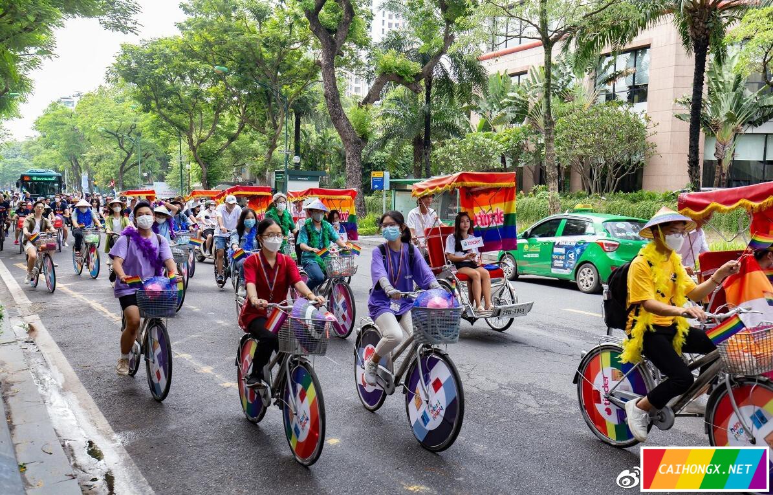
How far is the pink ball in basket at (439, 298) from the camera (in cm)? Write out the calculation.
Endpoints: (413, 304), (460, 304)
Actual span ≈ 33.3 cm
Span in pixels = 460 − 413 = 47 px
Focal length ≈ 640 px
Depth = focal length × actual span / span in pixels = 640 × 33.3 / 47 = 453.4 cm
